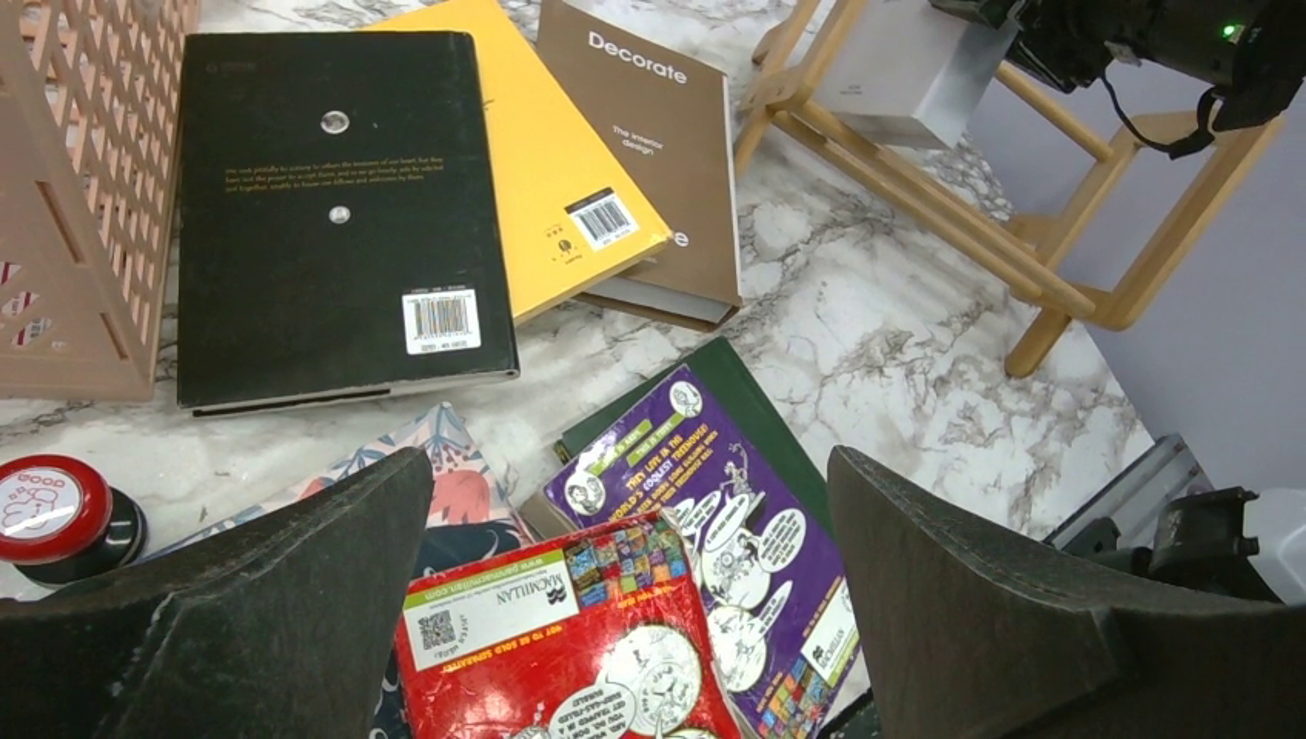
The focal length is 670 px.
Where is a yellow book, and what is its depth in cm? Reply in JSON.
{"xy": [582, 227], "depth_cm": 38.3}
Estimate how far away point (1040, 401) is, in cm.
65.0
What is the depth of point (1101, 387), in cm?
71.6
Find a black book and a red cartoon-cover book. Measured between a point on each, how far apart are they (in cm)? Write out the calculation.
Black book: at (342, 299), depth ≈ 32.4 cm
Red cartoon-cover book: at (555, 650), depth ≈ 27.3 cm
Gap in the image plane ≈ 18.7 cm
Depth gap = 32.4 - 27.3 = 5.1 cm
Straight-line distance = √(gap in the image plane² + depth gap²) = √(18.7² + 5.1²) = 19.4 cm
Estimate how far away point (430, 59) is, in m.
0.382
